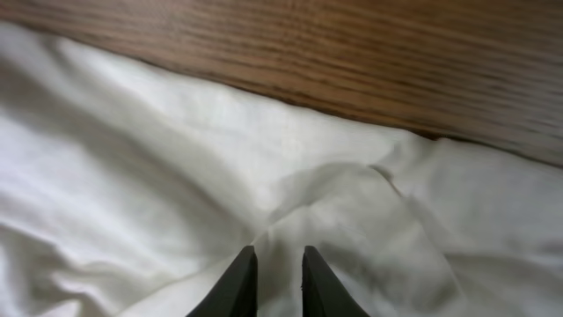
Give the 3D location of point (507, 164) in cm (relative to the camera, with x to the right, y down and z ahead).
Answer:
(8.0, 0.2, 10.0)

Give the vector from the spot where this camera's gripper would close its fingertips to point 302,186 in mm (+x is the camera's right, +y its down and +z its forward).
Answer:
(8, -24, 11)

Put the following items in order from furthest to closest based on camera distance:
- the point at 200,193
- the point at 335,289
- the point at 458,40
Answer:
the point at 200,193 → the point at 458,40 → the point at 335,289

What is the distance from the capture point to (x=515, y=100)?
9.5 cm

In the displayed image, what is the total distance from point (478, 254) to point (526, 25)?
8.1 cm

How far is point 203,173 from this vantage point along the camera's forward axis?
110 mm

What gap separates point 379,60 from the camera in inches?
3.75

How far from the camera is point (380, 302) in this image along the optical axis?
0.11 metres

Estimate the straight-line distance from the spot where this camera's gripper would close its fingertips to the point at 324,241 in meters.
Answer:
0.02

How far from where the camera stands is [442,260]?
0.11 meters

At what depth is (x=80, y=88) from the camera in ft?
0.34

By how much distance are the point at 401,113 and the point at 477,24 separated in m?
0.03

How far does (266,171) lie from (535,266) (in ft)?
0.36

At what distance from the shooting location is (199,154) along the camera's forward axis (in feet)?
0.35

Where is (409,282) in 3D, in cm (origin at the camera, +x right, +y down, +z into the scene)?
(4.8, 4.7, 10.7)

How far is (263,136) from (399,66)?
0.171 ft

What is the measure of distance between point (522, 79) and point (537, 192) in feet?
0.13

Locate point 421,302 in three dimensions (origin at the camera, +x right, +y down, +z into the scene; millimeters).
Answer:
(54, 55, 108)

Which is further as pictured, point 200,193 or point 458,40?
point 200,193

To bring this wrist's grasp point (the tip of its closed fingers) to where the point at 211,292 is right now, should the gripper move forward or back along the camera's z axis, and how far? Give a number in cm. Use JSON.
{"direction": "back", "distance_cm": 3.1}

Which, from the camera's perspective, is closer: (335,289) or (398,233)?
(335,289)

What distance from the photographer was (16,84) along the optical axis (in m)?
0.10

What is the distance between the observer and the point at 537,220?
0.339 feet

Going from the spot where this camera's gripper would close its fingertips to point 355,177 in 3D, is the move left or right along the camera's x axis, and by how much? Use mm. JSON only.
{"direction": "right", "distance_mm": 28}

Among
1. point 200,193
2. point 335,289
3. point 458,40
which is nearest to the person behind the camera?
point 335,289

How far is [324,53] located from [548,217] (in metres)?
0.10
